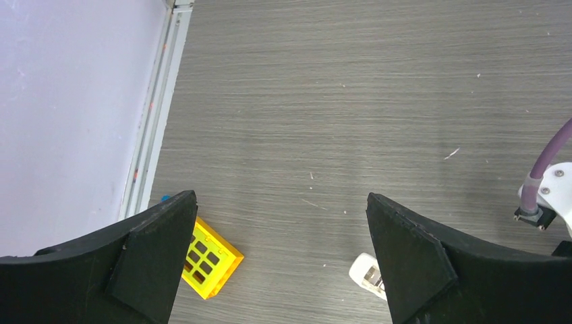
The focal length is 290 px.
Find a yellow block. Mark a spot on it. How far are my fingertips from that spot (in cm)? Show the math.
Where the fingertips would meet: at (279, 198), depth ≈ 14.9 cm
Yellow block: at (213, 260), depth ≈ 36.6 cm
Forward = object depth - fingertip depth = 36.6 - 14.9 = 21.7 cm
Right of the fingertips ≈ -8.8 cm
Down from the fingertips ≈ 10.4 cm
Total distance = sqrt(forward^2 + right^2 + down^2) = sqrt(21.7^2 + (-8.8)^2 + 10.4^2) = 25.6 cm
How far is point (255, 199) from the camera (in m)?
0.411
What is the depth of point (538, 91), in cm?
38.3
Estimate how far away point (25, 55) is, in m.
0.341
